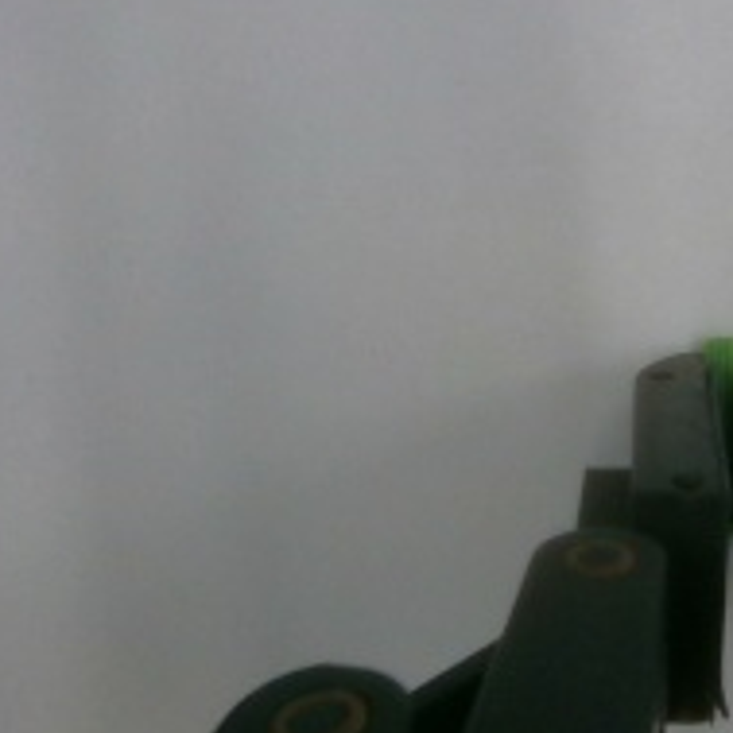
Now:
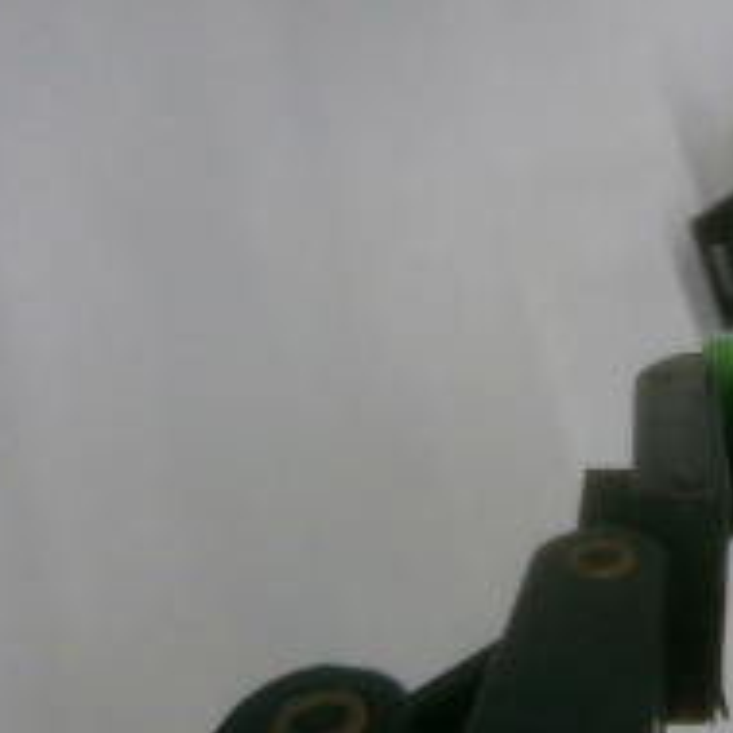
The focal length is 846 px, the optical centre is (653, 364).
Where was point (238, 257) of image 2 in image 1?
[600, 116]
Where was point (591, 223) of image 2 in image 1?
out of view
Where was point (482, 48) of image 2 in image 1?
out of view
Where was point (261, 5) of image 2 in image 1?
out of view
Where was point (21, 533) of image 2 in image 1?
[212, 522]
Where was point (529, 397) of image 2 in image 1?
out of view
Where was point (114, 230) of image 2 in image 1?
[395, 28]
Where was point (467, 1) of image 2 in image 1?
out of view
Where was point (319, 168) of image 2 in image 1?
out of view
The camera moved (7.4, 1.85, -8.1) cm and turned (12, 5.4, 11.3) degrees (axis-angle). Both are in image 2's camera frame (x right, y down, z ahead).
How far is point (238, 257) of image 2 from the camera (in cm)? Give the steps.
Match in image 1: (600, 116)
Lens distortion: small
Corrected for the turn = (600, 116) rotated by (-12, -5.4, -11.3) degrees = (493, 319)
Disparity in x = 493 − 238 = 255 px
Pixels from centre = 493 − 653 = -160 px
Depth = (focal length × move right − pixels from centre × move ahead) ÷ disparity = (846 × 7.4 − (-160) × (-8.1)) ÷ 255 = (6260.4 − 1296) ÷ 255 = 4964.4 ÷ 255 = 19.5 cm
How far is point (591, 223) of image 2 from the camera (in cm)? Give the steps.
Match in image 1: out of view, so can't triangulate
Depth ≈ 20.0 cm
